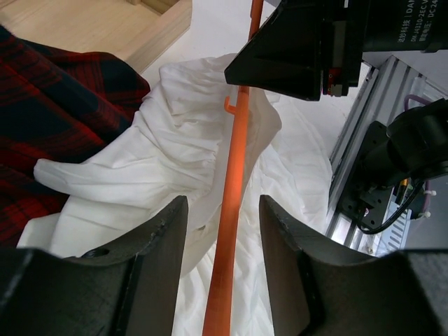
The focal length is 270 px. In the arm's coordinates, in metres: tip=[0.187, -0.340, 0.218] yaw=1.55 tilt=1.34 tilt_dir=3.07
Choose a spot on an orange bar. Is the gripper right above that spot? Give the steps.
Orange bar: at (236, 169)
Going straight down, the gripper lands at: (182, 252)
Error right in the image ≈ 0.014 m
Error up in the image ≈ 0.024 m
Image right, in the arm's axes = (cos(yaw), sin(yaw)) = (cos(1.55), sin(1.55)) = (0.021, 1.000)
Image up, in the arm's axes = (-sin(yaw), cos(yaw)) = (-1.000, 0.021)
Move = error right × image right + error up × image up = 0.014 × (0.021, 1.000) + 0.024 × (-1.000, 0.021) = (-0.024, 0.015) m
Target = tip + move = (0.187, -0.340) + (-0.024, 0.015) = (0.163, -0.325) m
Distance to move = √((-0.024)² + 0.015²) = 0.028 m
Lined up (within 0.02 m)? 0.028 ≥ 0.02, so no
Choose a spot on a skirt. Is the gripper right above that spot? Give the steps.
Skirt: at (168, 150)
Going straight down, the gripper lands at: (182, 252)
Error right in the image ≈ -0.027 m
Error up in the image ≈ 0.096 m
Image right, in the arm's axes = (cos(yaw), sin(yaw)) = (cos(1.55), sin(1.55)) = (0.021, 1.000)
Image up, in the arm's axes = (-sin(yaw), cos(yaw)) = (-1.000, 0.021)
Move = error right × image right + error up × image up = -0.027 × (0.021, 1.000) + 0.096 × (-1.000, 0.021) = (-0.097, -0.025) m
Target = tip + move = (0.187, -0.340) + (-0.097, -0.025) = (0.090, -0.365) m
Distance to move = √((-0.097)² + (-0.025)²) = 0.100 m
Lined up (within 0.02 m)? 0.100 ≥ 0.02, so no
